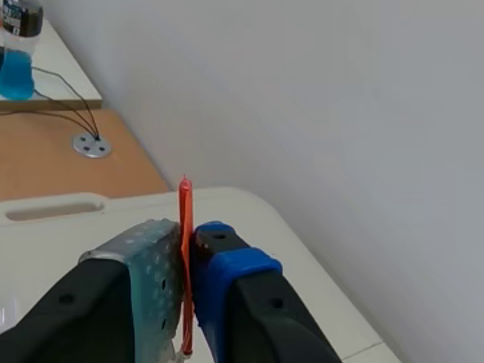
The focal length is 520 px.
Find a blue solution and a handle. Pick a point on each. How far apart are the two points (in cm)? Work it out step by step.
Blue solution: pixel (14, 83), depth: about 101.0 cm
Handle: pixel (44, 207), depth: about 56.6 cm
Offset in the image plane: about 34.5 cm
Depth offset = 101.0 - 56.6 = 44.4 cm
Distance = sqrt(offset in the image plane^2 + depth offset^2) = sqrt(34.5^2 + 44.4^2) = 56.2 cm
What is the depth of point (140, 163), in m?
1.030
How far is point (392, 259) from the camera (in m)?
0.662
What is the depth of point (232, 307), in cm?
10.1
